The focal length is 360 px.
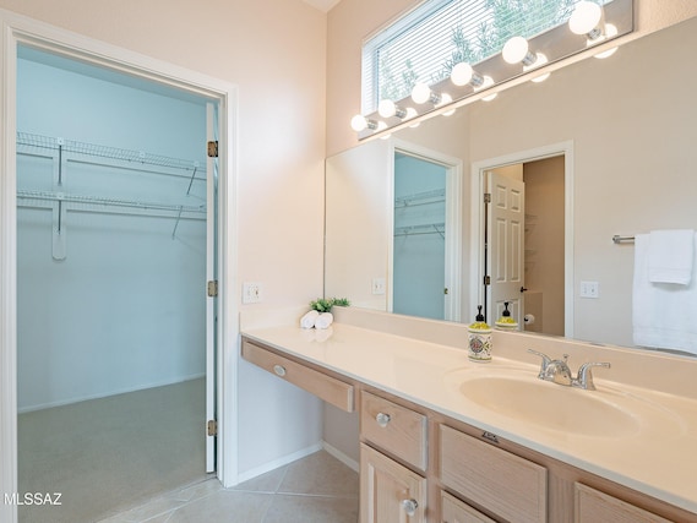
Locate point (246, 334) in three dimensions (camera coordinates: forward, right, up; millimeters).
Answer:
(1884, -537, -388)

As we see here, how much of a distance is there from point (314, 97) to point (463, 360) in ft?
5.87

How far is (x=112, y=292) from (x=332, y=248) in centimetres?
220

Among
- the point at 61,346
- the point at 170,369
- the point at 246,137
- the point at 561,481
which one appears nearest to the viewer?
the point at 561,481

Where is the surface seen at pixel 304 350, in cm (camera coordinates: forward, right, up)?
(154, -19, -39)

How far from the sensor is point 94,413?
109 inches

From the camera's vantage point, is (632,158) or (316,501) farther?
(316,501)

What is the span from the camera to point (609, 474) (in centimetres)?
66

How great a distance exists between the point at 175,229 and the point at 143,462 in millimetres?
2086

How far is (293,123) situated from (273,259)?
83 cm

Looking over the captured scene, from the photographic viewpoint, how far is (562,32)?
127 cm

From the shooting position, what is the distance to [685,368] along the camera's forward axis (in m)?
1.00

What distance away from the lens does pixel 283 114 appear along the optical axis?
6.91 ft

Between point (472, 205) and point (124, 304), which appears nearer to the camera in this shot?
point (472, 205)

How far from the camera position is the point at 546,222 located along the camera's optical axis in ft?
4.36

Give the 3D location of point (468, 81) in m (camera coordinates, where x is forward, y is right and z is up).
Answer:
(1.51, 0.51, 0.76)

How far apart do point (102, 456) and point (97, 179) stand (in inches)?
85.5

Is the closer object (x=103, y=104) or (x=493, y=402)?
(x=493, y=402)

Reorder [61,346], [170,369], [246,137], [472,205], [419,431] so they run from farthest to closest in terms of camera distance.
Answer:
[170,369] → [61,346] → [246,137] → [472,205] → [419,431]

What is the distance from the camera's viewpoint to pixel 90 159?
9.81ft

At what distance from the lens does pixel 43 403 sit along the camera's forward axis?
2.83m

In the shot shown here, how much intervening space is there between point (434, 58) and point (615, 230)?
1.17 meters

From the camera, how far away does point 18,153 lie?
8.85ft
